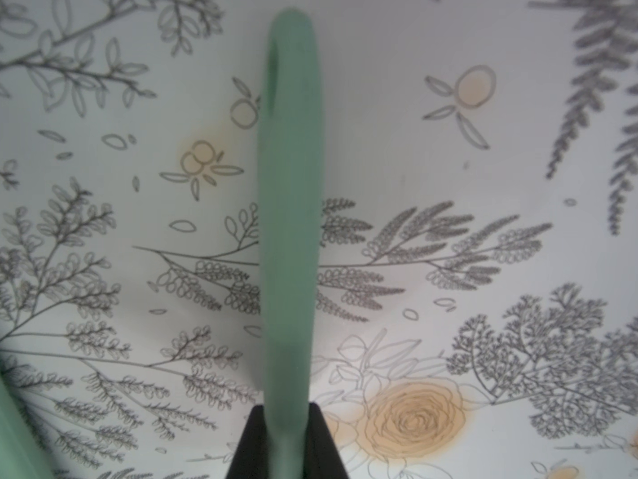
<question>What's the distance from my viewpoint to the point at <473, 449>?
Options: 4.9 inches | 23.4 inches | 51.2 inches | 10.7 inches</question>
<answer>4.9 inches</answer>
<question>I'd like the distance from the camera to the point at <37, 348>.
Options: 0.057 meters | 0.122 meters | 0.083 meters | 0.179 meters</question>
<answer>0.083 meters</answer>
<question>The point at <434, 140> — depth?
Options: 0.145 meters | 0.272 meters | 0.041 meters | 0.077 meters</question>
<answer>0.077 meters</answer>
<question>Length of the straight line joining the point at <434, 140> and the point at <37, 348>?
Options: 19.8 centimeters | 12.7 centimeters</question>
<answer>12.7 centimeters</answer>
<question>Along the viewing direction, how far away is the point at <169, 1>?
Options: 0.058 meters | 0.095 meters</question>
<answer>0.058 meters</answer>
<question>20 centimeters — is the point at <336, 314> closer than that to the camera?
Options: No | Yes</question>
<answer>Yes</answer>
